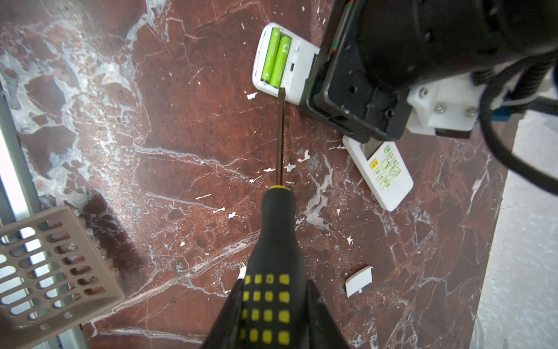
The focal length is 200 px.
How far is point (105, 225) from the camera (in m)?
0.174
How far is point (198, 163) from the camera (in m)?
0.191
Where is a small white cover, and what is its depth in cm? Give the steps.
Pixel: (358, 281)
Opposite edges: (345, 290), (371, 271)
Size in pixels = √((371 − 345)² + (290 − 271)²) = 32 px
Real size ≈ 5.0 cm
Distance from the camera = focal length × real size / size in pixels = 200 × 5.0 / 32 = 31.2 cm
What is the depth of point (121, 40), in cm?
15.4
